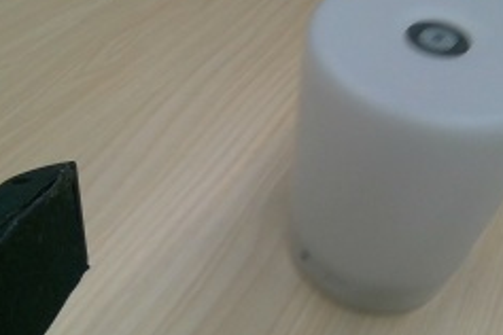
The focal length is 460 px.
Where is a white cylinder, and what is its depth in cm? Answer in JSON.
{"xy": [438, 87], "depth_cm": 12.7}
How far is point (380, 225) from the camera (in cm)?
15.7
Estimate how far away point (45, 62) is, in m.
0.321
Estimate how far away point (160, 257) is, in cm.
22.5
